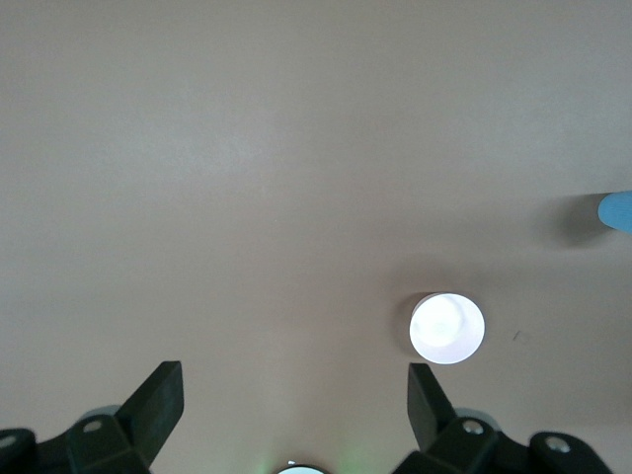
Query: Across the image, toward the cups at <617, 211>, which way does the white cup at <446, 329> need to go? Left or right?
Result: Right.
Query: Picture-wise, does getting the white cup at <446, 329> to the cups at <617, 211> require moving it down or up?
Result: Up.
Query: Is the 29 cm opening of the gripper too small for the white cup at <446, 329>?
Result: No.
